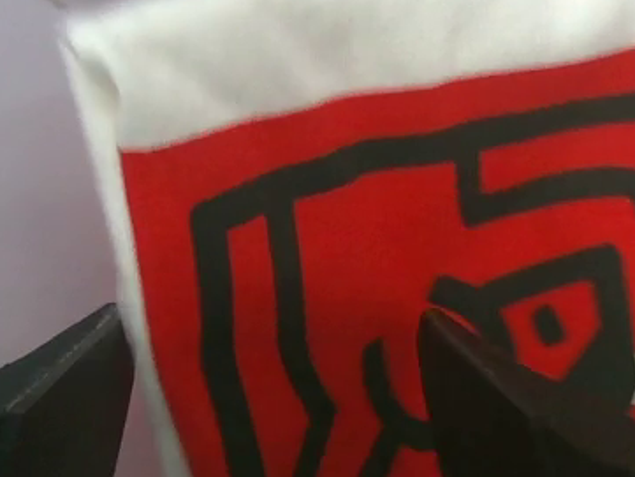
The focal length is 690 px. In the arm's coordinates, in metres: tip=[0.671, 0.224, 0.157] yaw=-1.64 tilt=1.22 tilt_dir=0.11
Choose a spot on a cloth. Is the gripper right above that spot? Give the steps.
Cloth: pixel (570, 138)
Where the gripper would land: (294, 328)
Gap right in the image ≈ 0.063 m
Gap up in the image ≈ 0.048 m
Image right, in the arm's axes = (cos(yaw), sin(yaw)) = (cos(-1.64), sin(-1.64)) = (-0.069, -0.998)
Image up, in the arm's axes = (-sin(yaw), cos(yaw)) = (0.998, -0.069)
Move = gap right · image right + gap up · image up = 0.063 · (-0.069, -0.998) + 0.048 · (0.998, -0.069) = (0.044, -0.066) m
Target = tip + move = (0.671, 0.224) + (0.044, -0.066) = (0.715, 0.158) m
Length of the move = √(0.044² + (-0.066)²) = 0.079 m
Lined up (within 0.02 m)? 0.079 ≥ 0.02, so no
